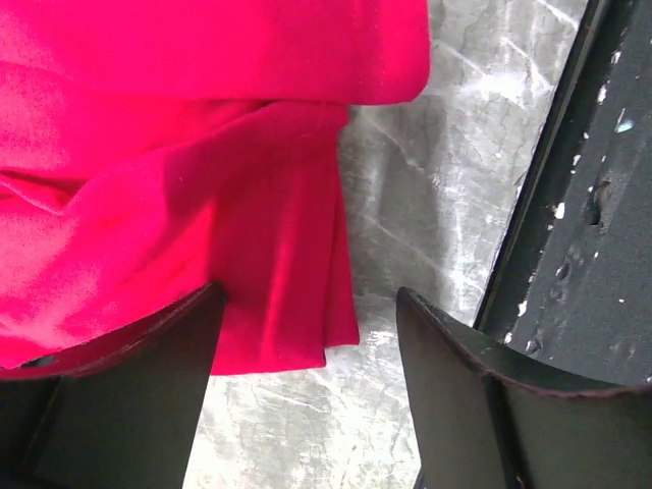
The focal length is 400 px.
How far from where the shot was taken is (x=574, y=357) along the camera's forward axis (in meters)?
0.156

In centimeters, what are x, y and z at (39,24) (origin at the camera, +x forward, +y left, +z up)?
(11.6, 8.4, 6.5)

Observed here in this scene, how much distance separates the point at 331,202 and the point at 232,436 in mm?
119

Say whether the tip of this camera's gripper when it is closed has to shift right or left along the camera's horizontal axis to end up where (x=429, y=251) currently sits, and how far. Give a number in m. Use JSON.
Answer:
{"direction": "right", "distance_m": 0.044}

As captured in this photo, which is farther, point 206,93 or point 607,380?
point 607,380

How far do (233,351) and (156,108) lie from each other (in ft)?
0.293

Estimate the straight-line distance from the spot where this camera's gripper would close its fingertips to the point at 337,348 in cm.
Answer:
2.9

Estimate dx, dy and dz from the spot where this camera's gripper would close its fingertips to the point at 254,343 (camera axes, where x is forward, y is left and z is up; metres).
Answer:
(0.000, 0.021, -0.019)

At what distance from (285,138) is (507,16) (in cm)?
7.7

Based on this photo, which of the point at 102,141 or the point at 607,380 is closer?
the point at 102,141

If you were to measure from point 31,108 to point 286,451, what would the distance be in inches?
6.61

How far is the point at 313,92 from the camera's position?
0.122m

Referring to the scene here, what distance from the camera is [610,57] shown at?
12.1cm

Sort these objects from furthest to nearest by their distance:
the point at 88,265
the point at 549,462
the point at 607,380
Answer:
1. the point at 607,380
2. the point at 88,265
3. the point at 549,462

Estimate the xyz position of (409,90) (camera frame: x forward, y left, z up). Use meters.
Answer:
(0.124, -0.026, 0.049)

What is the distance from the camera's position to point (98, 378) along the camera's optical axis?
0.069 meters

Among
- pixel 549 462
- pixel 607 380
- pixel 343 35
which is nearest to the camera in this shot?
pixel 549 462

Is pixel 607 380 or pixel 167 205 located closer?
pixel 167 205

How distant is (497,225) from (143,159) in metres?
0.122

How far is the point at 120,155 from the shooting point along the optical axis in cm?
13.1

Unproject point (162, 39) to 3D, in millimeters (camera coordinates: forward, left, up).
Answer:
(117, 48, 62)

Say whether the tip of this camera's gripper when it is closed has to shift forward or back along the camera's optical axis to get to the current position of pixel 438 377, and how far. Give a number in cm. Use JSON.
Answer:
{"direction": "back", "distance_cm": 5.5}

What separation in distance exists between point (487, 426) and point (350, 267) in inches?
3.48

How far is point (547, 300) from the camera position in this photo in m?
0.149

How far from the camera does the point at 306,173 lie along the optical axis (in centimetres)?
13.4

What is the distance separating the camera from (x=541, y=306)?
0.150 metres

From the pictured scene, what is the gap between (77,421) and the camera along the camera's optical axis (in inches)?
2.50
